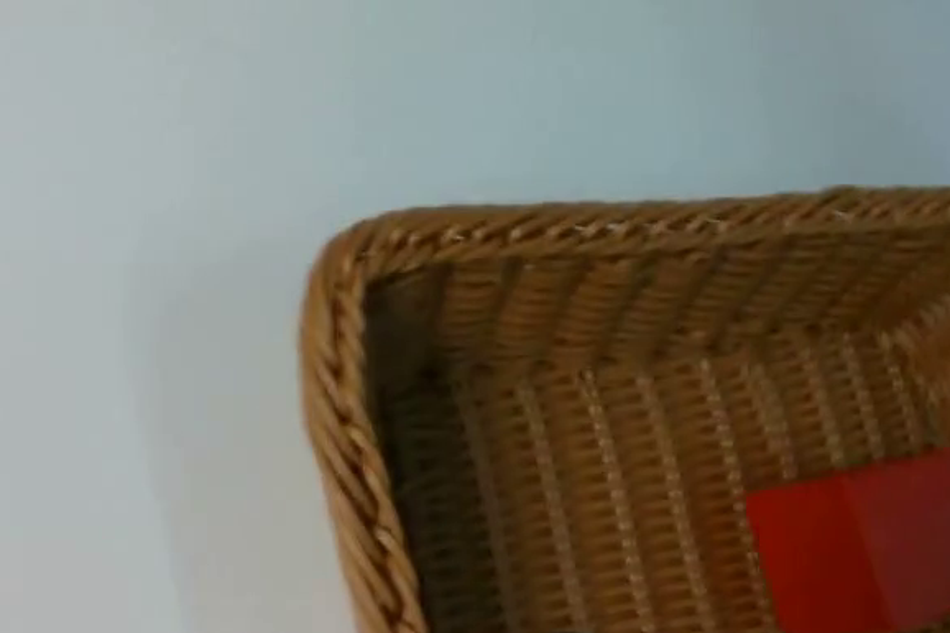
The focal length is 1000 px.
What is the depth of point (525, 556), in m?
0.312
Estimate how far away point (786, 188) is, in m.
0.396
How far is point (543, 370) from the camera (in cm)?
33.0
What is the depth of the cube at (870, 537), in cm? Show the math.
True span ~ 5.0 cm
Opposite edges: (854, 471), (893, 632)
Span in the image = sqrt((893 - 854)**2 + (632 - 471)**2) = 166 px
Distance = focal length * true span / span in the image = 1000 * 5.0 / 166 = 30.1 cm
